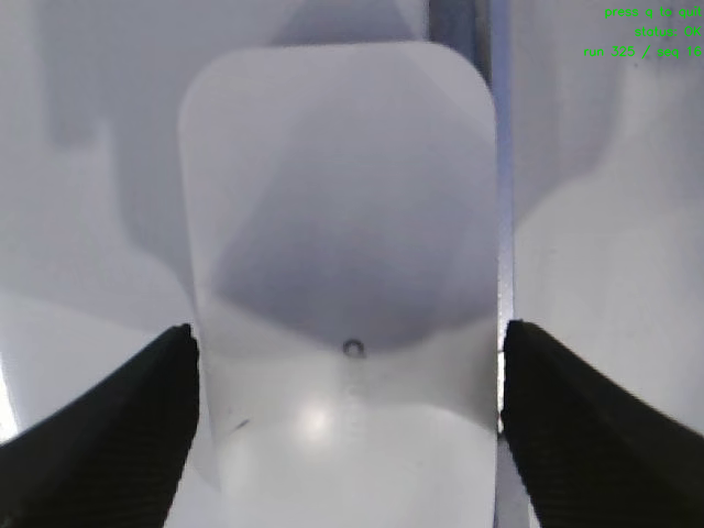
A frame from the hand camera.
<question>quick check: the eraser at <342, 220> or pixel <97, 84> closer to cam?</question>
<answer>The eraser at <342, 220></answer>
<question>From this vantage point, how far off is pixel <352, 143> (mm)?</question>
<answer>111 millimeters</answer>
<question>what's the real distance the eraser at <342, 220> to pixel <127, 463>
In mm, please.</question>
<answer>58 millimeters</answer>
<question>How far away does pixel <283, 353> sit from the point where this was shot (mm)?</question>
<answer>116 millimeters</answer>
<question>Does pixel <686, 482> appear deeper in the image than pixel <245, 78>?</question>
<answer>No</answer>
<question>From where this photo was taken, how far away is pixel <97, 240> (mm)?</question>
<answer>143 millimeters</answer>
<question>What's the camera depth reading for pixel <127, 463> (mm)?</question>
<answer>84 millimeters</answer>
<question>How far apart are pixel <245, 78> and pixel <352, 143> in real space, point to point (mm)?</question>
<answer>25 millimeters</answer>
